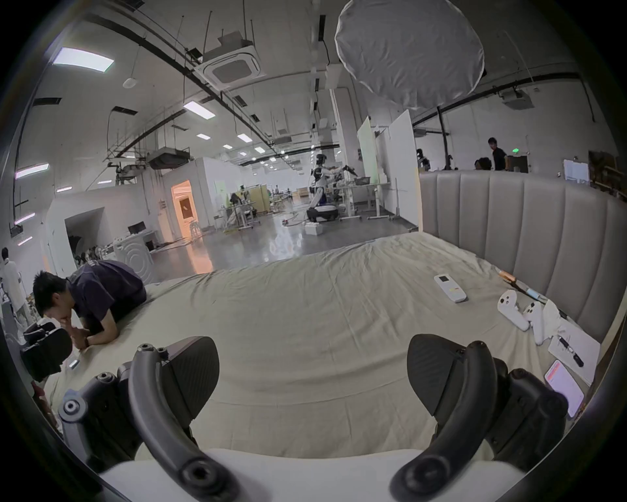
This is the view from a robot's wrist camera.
The surface at (177, 193) farther than the surface at (423, 244) by? Reply in plain English. The surface at (177, 193) is more remote from the camera than the surface at (423, 244) by 512.0 cm.
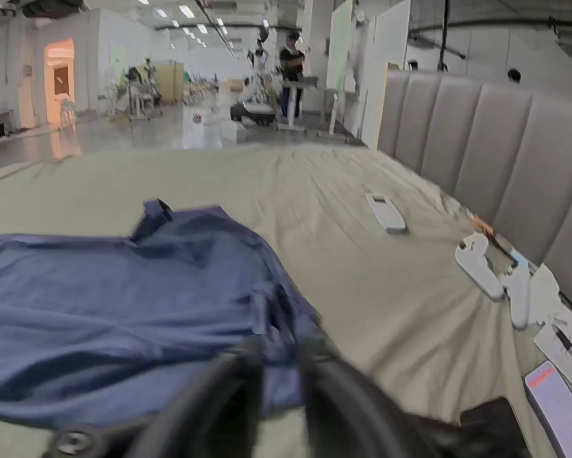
The surface at (310, 82) farther than the surface at (275, 180) by? Reply in plain English. The surface at (310, 82) is more remote from the camera than the surface at (275, 180) by 271.6 cm.
